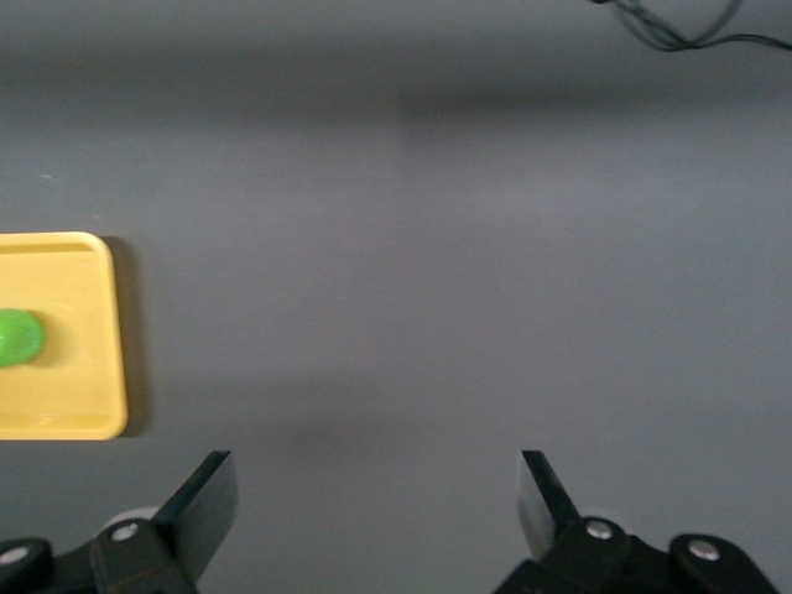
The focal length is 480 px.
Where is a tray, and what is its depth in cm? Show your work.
Pixel: (74, 396)
Edge pixels: (64, 232), (64, 439)
Size in the image = 439 − 232 = 207 px
Physical size ≈ 26.6 cm
Distance from the camera = focal length × physical size / size in the image = 480 × 26.6 / 207 = 61.7 cm
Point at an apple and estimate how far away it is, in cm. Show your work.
Pixel: (19, 337)
Edge pixels: (22, 309), (22, 364)
Size in the image = 364 − 309 = 55 px
Physical size ≈ 6.9 cm
Distance from the camera = focal length × physical size / size in the image = 480 × 6.9 / 55 = 60.2 cm
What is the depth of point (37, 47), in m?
0.590
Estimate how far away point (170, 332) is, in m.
0.615
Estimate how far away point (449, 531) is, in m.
0.615
